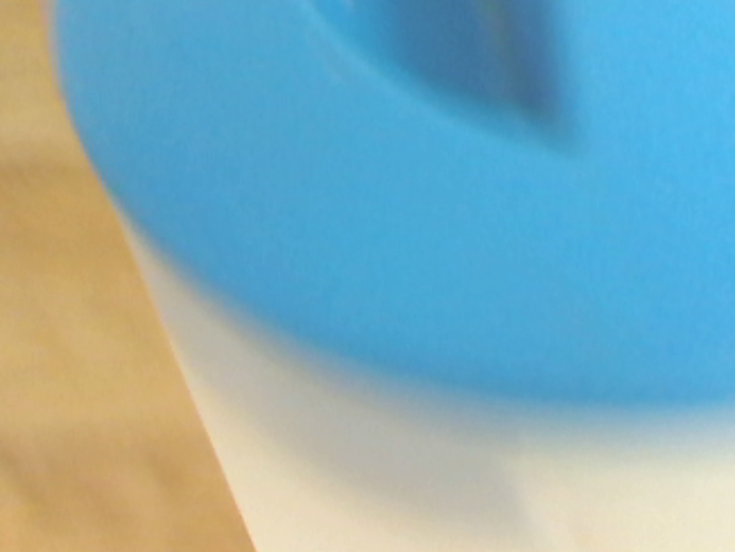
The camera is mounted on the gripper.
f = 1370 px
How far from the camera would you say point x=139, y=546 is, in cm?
About 36.9 cm.
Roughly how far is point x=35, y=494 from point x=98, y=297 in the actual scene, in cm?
~6.4 cm
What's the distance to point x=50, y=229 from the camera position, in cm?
Roughly 42.3 cm.
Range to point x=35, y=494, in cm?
37.8 cm.
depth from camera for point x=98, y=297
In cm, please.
Maybe 41.0 cm.
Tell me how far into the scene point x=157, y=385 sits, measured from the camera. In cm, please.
About 39.4 cm.
